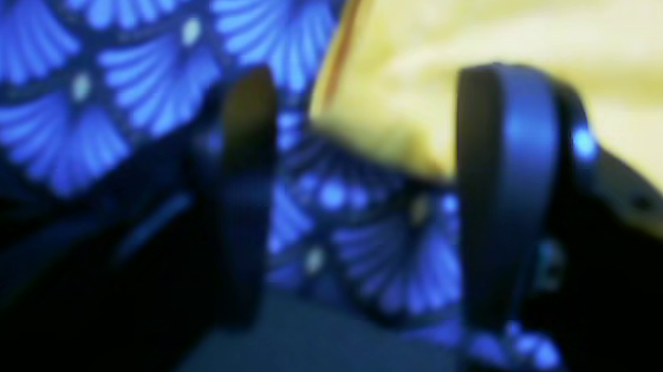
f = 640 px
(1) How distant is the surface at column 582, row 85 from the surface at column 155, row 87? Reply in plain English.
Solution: A straight line from the surface at column 155, row 87 to the surface at column 582, row 85 would be 9.3 cm long.
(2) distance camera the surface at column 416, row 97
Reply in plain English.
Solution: Seen from the camera, the surface at column 416, row 97 lies at a depth of 13.0 cm.
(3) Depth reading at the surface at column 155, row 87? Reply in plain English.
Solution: The estimated depth of the surface at column 155, row 87 from the camera is 14.3 cm.
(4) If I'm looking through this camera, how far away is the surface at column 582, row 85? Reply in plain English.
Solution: The z-distance from the camera to the surface at column 582, row 85 is 13.5 cm.
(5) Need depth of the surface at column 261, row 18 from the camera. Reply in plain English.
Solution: The distance from the camera to the surface at column 261, row 18 comes out to 14.0 cm.
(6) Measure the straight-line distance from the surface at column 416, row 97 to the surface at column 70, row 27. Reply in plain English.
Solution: Going straight from the surface at column 416, row 97 to the surface at column 70, row 27 covers 7.7 cm.
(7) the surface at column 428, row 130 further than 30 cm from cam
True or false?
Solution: False.
